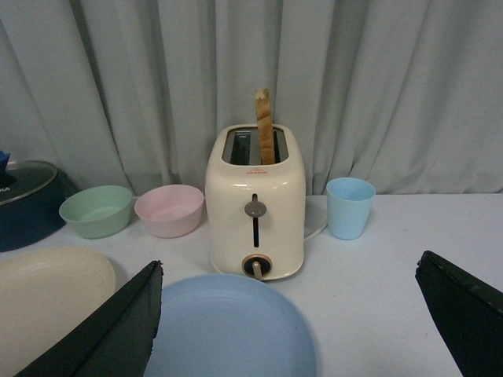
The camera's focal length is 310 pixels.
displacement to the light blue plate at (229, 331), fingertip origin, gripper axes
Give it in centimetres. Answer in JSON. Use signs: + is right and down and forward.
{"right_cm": -4, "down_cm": 25, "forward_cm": 16}

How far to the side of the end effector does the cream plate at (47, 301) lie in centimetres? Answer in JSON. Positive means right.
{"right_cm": -28}

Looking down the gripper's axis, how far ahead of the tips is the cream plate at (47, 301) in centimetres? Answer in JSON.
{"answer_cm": 21}

